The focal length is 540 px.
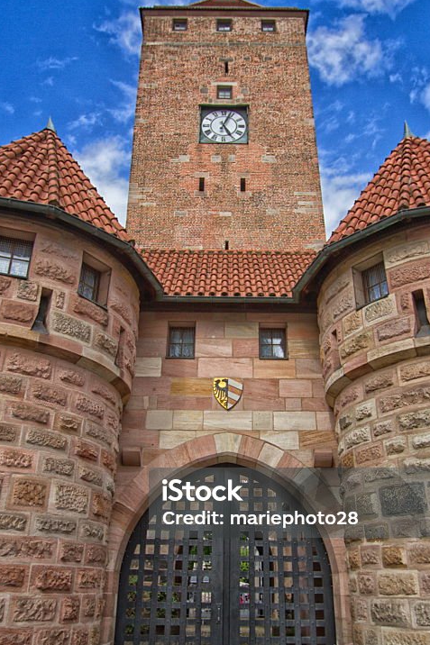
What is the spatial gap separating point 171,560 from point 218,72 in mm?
14581

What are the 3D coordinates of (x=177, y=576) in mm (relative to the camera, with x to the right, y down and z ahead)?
(-549, 3689, 7634)

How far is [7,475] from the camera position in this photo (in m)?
5.77

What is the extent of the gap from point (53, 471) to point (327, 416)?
4.15 m

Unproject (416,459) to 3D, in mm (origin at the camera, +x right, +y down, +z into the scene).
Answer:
(2321, 1583, 6139)

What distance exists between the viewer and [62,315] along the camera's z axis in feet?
21.9

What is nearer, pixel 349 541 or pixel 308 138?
pixel 349 541

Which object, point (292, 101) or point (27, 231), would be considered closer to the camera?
point (27, 231)

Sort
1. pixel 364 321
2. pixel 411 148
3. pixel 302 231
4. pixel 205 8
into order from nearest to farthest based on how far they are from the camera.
pixel 364 321, pixel 411 148, pixel 302 231, pixel 205 8

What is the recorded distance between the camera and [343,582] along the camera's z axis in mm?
7232

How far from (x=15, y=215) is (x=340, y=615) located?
6.78m

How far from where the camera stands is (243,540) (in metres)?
7.84

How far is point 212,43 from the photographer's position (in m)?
17.7

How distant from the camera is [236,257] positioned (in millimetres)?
10915

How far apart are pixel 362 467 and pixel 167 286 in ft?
14.2

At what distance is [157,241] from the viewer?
1377cm

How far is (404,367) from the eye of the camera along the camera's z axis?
6580 mm

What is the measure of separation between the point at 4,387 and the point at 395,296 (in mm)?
4848

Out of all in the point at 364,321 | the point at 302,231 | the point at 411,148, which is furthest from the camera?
the point at 302,231

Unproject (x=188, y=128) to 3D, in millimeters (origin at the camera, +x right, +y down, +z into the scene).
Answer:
(-749, -5533, 15694)

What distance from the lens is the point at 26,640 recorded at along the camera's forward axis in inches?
212

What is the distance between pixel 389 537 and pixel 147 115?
537 inches

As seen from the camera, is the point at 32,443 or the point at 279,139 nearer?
the point at 32,443
